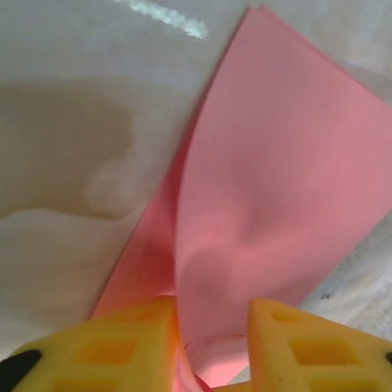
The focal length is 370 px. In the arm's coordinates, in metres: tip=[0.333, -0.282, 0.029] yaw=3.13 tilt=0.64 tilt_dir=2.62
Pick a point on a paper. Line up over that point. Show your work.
Paper: pixel (291, 168)
Spot straight below the gripper: (192, 282)
Error right in the picture ~ 0.031 m
Error up in the picture ~ 0.026 m
Picture right, in the arm's axes = (cos(yaw), sin(yaw)) = (cos(3.13), sin(3.13)) = (-1.000, 0.012)
Picture up, in the arm's axes = (-sin(yaw), cos(yaw)) = (-0.012, -1.000)
Move = error right * picture right + error up * picture up = 0.031 * (-1.000, 0.012) + 0.026 * (-0.012, -1.000) = (-0.031, -0.026) m
New position = tip + move = (0.333, -0.282) + (-0.031, -0.026) = (0.302, -0.308) m
Distance to move = sqrt((-0.031)**2 + (-0.026)**2) = 0.040 m
Lined up to begin with (within 0.02 m)? 0.040 >= 0.02, so no
